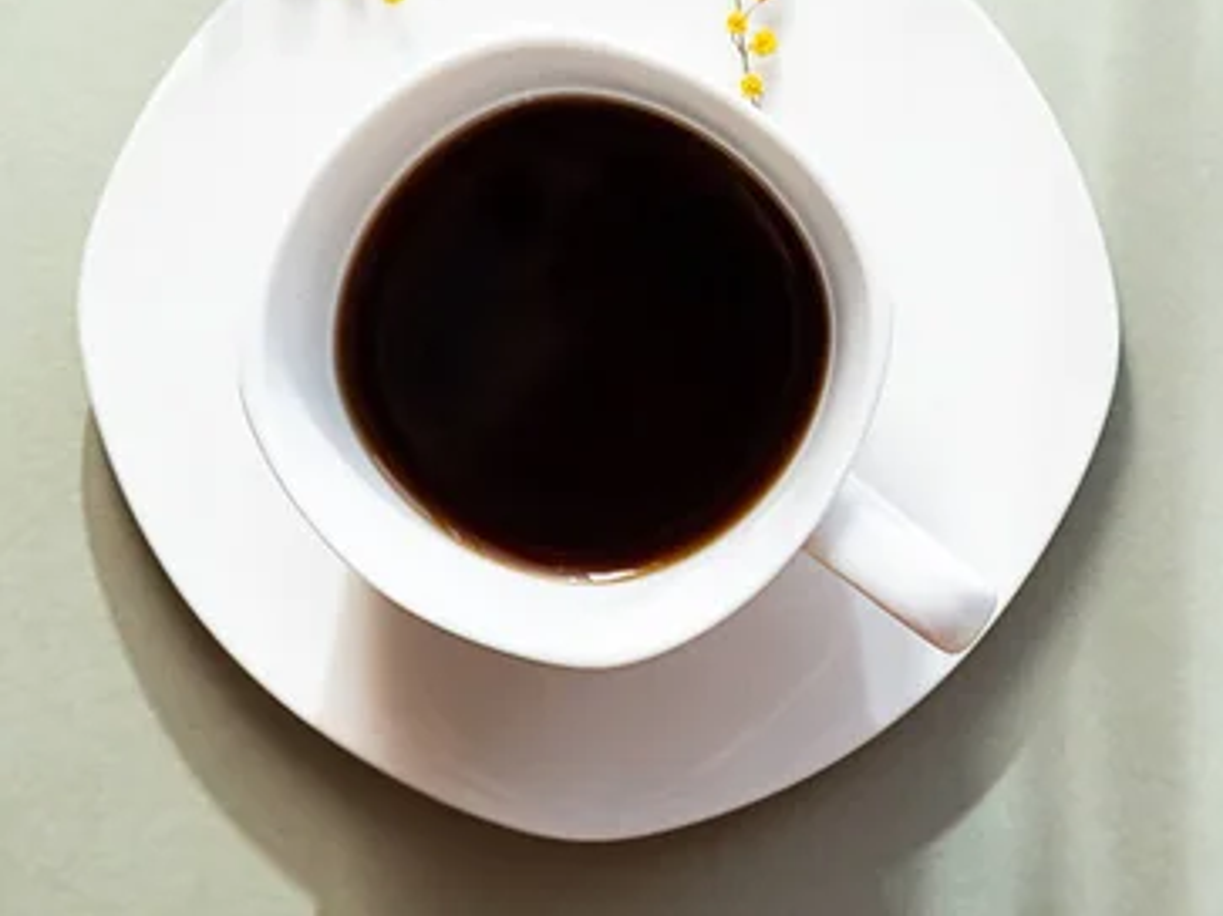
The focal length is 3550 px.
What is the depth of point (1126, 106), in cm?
55.5
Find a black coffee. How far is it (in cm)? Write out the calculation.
Location: (581, 338)
Opposite edges: (345, 284), (820, 388)
Apparent size = sqrt((820 - 345)^2 + (388 - 284)^2) = 486 px
Real size ≈ 6.9 cm
Distance from the camera = focal length * real size / apparent size = 3550 * 6.9 / 486 = 50.4 cm
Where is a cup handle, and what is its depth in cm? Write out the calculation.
Location: (901, 567)
Opposite edges: (830, 510), (982, 634)
Apparent size = sqrt((982 - 830)^2 + (634 - 510)^2) = 196 px
Real size ≈ 2.6 cm
Distance from the camera = focal length * real size / apparent size = 3550 * 2.6 / 196 = 47.1 cm
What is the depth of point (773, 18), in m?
0.521
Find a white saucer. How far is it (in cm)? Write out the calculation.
Location: (837, 95)
Opposite edges: (119, 459), (1079, 186)
Apparent size = sqrt((1079 - 119)^2 + (459 - 186)^2) = 998 px
Real size ≈ 14.6 cm
Distance from the camera = focal length * real size / apparent size = 3550 * 14.6 / 998 = 51.9 cm
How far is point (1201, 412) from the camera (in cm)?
55.2
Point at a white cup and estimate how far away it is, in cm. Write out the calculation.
Location: (550, 597)
Opposite edges: (281, 234), (988, 617)
Apparent size = sqrt((988 - 281)^2 + (617 - 234)^2) = 804 px
Real size ≈ 10.9 cm
Distance from the camera = focal length * real size / apparent size = 3550 * 10.9 / 804 = 48.1 cm
